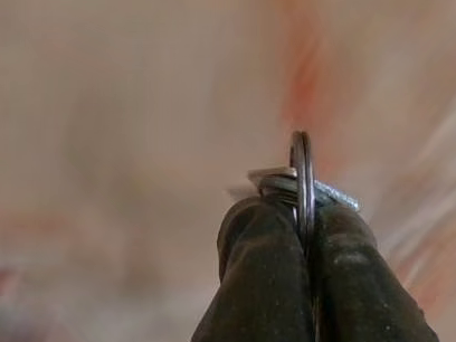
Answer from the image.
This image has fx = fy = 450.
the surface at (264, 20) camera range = 0.14 m
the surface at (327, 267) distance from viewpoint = 0.07 m
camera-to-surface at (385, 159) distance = 0.19 m
